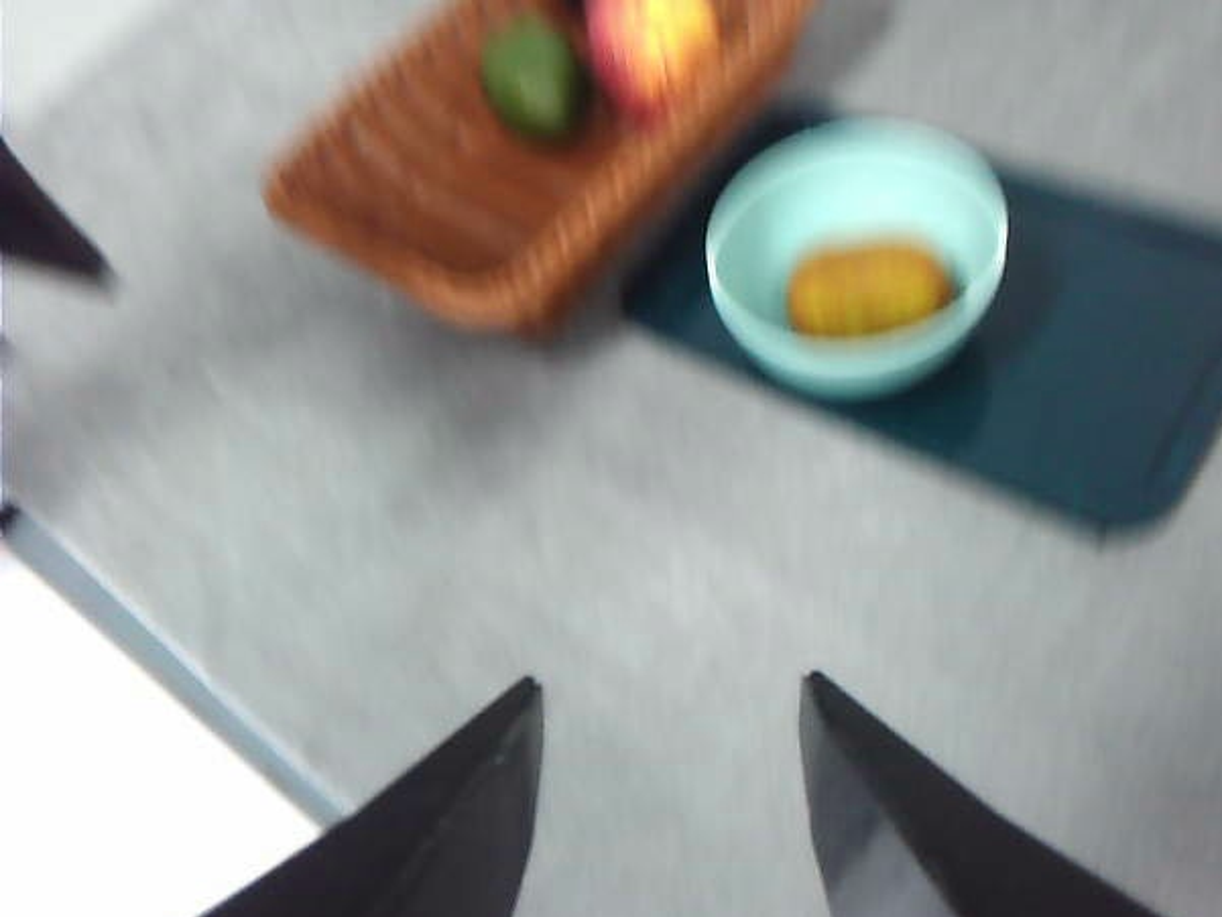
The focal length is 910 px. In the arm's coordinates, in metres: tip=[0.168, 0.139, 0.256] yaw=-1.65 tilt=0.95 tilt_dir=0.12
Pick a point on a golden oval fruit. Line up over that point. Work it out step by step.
Golden oval fruit: pixel (871, 289)
Going straight down, the gripper lands at: (846, 915)
Gap right in the image ~ 0.038 m
Gap up in the image ~ 0.228 m
Image right, in the arm's axes = (cos(yaw), sin(yaw)) = (cos(-1.65), sin(-1.65)) = (-0.079, -0.997)
Image up, in the arm's axes = (-sin(yaw), cos(yaw)) = (0.997, -0.079)
Move = gap right * image right + gap up * image up = 0.038 * (-0.079, -0.997) + 0.228 * (0.997, -0.079) = (0.224, -0.056) m
Target = tip + move = (0.168, 0.139) + (0.224, -0.056) = (0.392, 0.083) m
Length of the move = sqrt(0.224**2 + (-0.056)**2) = 0.231 m
Lined up before the move (within 0.02 m)? 0.231 >= 0.02, so no
